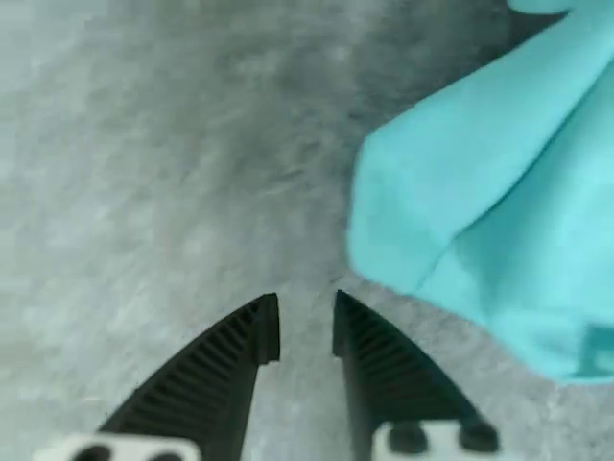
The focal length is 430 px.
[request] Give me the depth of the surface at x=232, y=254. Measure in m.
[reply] 0.172m.
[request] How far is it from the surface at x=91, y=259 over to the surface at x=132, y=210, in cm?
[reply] 2.8cm.
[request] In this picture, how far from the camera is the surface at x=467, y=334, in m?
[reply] 0.176m.
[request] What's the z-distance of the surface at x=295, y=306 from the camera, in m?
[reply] 0.177m.
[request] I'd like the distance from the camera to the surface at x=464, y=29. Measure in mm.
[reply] 146mm.
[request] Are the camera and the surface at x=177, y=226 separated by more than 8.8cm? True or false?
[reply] True.
